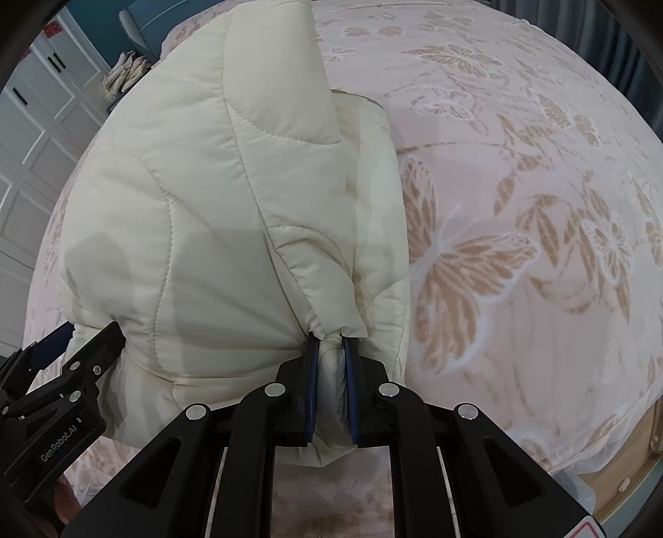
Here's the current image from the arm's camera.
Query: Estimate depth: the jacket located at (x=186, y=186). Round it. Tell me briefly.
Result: Around 0.08 m.
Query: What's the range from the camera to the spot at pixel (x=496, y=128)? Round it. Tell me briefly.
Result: Its depth is about 0.17 m.
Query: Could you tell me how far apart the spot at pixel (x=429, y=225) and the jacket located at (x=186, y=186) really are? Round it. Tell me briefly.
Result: Roughly 0.13 m in a straight line.
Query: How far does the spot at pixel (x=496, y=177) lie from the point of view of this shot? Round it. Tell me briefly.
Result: Maybe 0.15 m.
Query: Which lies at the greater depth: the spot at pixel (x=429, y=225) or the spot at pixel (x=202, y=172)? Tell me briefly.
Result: The spot at pixel (x=429, y=225), it's more distant.
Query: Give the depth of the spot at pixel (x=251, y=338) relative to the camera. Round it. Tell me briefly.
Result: 0.10 m.
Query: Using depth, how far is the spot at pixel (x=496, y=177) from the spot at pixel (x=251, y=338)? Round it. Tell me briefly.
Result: Just about 0.19 m.
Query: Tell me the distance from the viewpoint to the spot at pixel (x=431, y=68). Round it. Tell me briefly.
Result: It's 0.22 m away.
